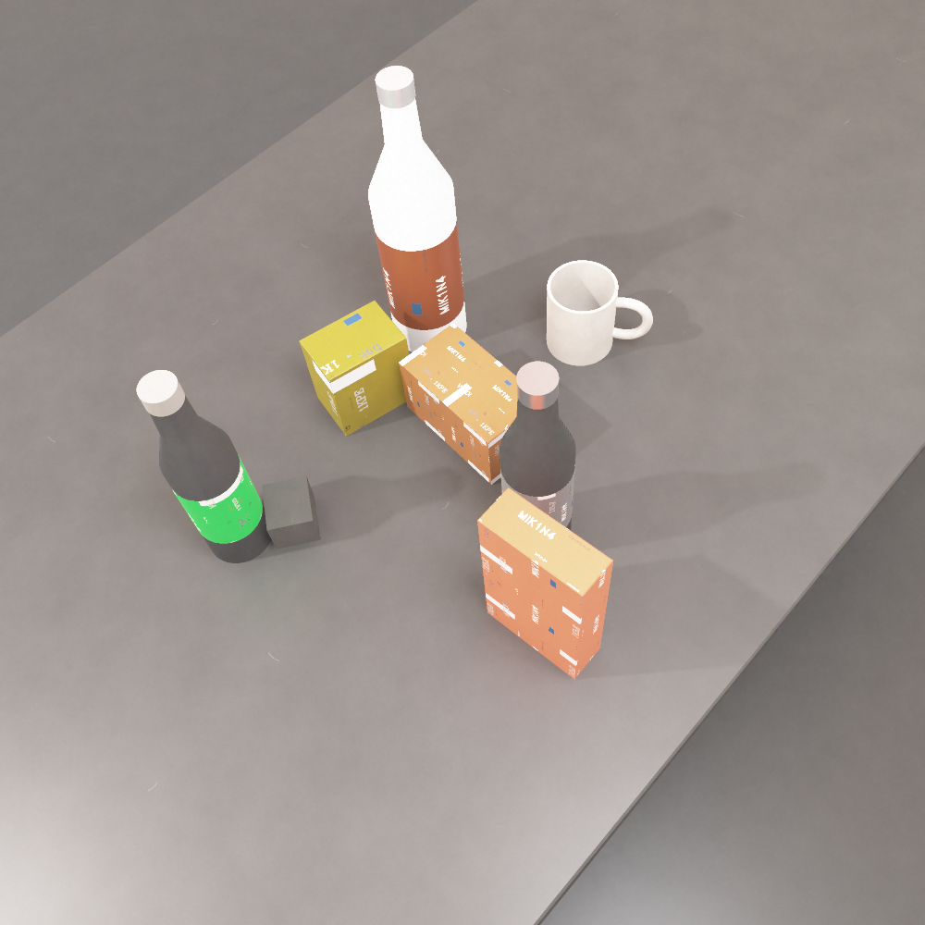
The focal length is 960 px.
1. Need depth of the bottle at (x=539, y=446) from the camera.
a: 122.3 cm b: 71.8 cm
b
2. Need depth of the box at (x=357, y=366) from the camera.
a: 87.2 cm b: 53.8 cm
a
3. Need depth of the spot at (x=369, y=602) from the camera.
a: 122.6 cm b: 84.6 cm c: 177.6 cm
b
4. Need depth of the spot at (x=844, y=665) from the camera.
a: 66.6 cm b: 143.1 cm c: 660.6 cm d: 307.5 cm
b
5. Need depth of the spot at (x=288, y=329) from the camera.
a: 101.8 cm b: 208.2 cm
a
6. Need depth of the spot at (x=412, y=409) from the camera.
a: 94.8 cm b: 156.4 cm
a
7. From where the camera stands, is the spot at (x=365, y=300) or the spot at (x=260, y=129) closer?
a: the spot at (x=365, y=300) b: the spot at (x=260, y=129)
a
